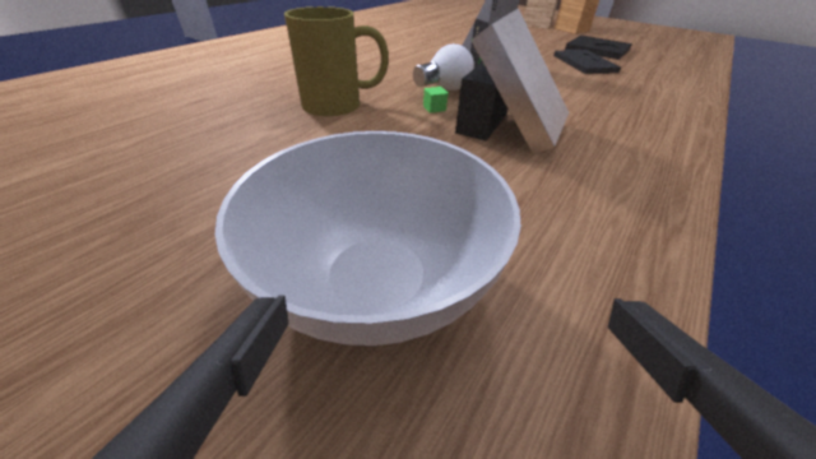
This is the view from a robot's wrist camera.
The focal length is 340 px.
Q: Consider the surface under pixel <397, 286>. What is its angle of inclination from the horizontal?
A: About 0°.
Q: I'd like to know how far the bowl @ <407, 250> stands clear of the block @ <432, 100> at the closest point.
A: About 19 cm.
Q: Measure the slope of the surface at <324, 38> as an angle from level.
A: About 90°.
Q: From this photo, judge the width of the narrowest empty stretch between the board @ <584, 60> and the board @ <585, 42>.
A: About 1 cm.
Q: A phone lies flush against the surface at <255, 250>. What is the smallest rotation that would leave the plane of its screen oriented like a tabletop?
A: About 64°.
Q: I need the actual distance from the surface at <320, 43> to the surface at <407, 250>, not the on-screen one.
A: About 25 cm.
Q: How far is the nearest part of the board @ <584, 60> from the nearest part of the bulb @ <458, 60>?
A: About 20 cm.
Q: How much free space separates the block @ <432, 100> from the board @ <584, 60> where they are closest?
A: About 27 cm.
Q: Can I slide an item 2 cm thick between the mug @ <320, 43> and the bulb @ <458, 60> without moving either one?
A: Yes.
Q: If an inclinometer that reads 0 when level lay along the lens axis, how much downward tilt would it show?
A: About 42°.
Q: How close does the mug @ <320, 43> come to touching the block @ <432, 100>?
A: About 5 cm.
